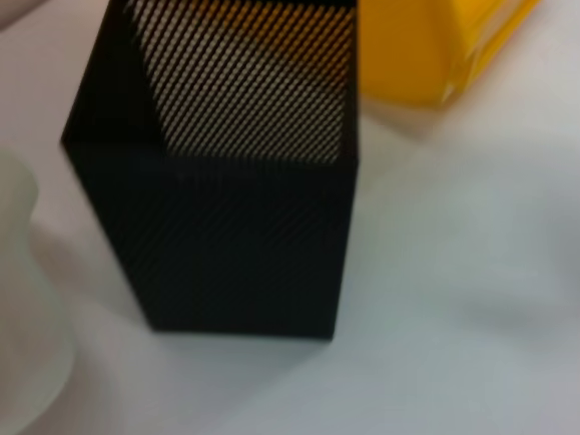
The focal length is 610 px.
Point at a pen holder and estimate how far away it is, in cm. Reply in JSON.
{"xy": [241, 197], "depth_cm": 15.9}
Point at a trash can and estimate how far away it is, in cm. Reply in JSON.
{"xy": [245, 238], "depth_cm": 17.5}
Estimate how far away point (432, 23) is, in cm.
25.0
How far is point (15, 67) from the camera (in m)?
0.31
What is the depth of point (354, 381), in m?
0.23
